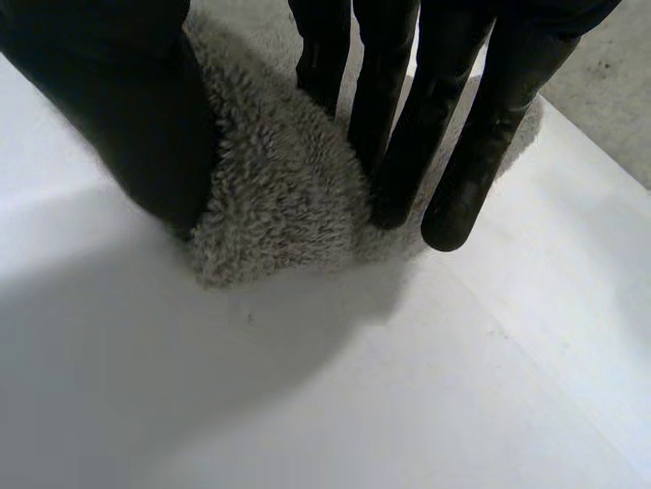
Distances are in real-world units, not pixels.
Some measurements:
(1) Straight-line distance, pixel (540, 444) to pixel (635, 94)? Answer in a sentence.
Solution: The vector from pixel (540, 444) to pixel (635, 94) has a length of 58.5 cm.
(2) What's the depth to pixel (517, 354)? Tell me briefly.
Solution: From the lens, pixel (517, 354) is about 17.5 cm away.
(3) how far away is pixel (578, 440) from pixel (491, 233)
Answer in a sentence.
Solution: Measured point to point, pixel (491, 233) and pixel (578, 440) are 10.9 cm apart.
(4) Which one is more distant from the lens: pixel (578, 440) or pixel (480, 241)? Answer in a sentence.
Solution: Of pixel (578, 440) and pixel (480, 241), the more distant from the viewpoint is pixel (480, 241).
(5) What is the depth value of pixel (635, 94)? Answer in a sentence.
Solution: In this image, the depth of pixel (635, 94) is roughly 53.8 cm.
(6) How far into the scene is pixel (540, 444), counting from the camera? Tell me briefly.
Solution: The range from the camera to pixel (540, 444) is 15.3 cm.
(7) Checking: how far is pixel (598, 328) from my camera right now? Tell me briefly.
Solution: In camera coordinates, pixel (598, 328) has a depth of 22.4 cm.
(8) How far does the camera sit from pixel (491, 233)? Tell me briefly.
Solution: Along the camera's viewing axis, pixel (491, 233) is 22.8 cm out.
